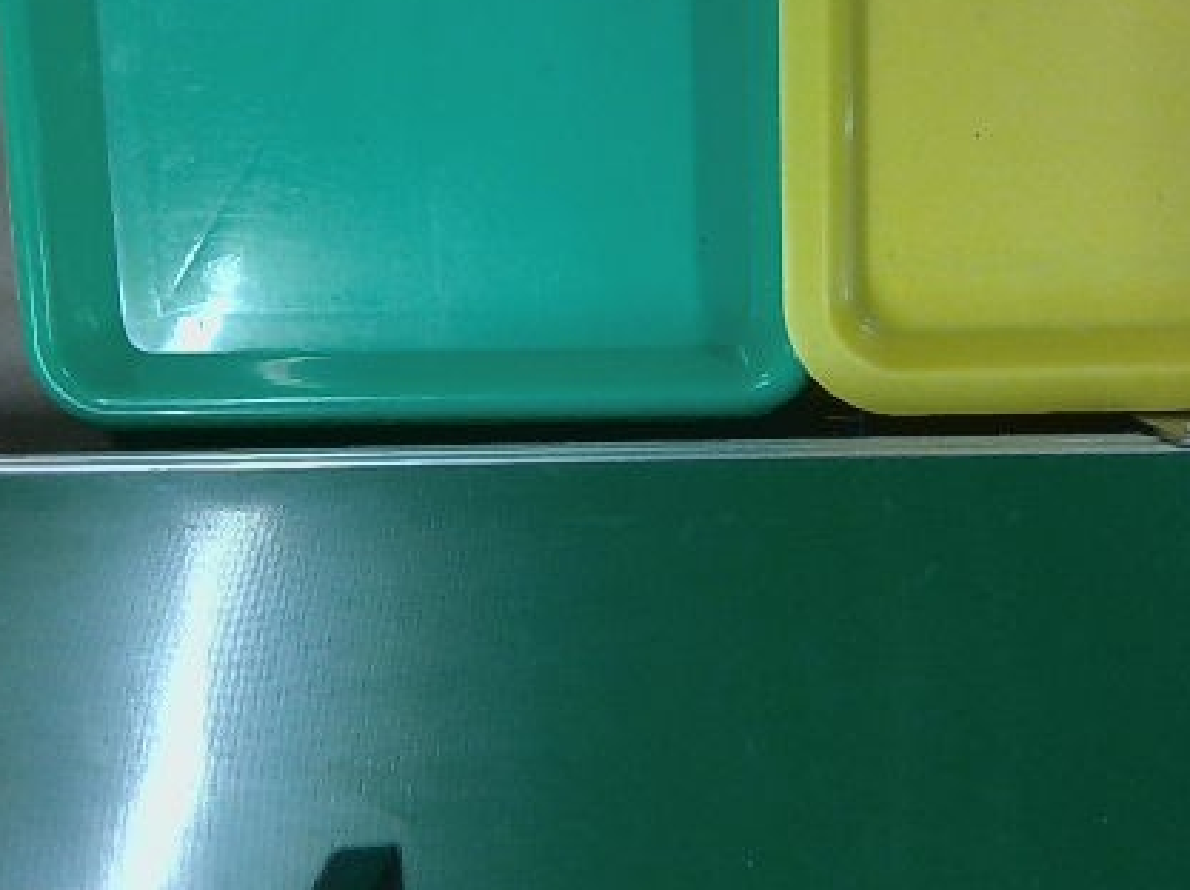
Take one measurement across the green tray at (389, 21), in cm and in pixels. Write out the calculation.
Real size ≈ 23.7 cm
Edge pixels: (3, 66), (774, 54)
Size in pixels = √((774 - 3)² + (66 - 54)²) = 771 px
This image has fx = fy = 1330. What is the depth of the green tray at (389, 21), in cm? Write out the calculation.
Depth = focal length · real size / size in pixels = 1330 · 23.7 / 771 = 40.9 cm
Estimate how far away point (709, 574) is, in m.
0.382
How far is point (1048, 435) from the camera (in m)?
0.386
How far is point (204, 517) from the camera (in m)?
0.381
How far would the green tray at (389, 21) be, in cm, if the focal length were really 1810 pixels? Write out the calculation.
Depth = focal length · real size / size in pixels = 1810 · 23.7 / 771 = 55.6 cm
